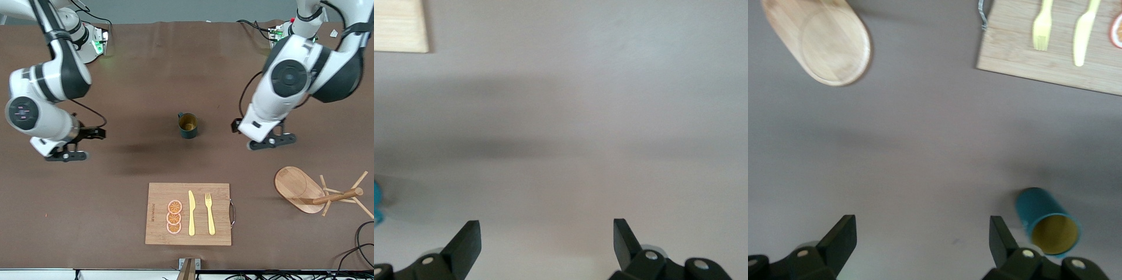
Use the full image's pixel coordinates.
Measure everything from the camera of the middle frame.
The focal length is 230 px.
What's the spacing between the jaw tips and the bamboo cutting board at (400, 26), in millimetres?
340 mm
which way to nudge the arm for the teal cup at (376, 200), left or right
left
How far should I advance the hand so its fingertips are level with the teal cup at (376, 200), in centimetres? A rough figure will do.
22 cm
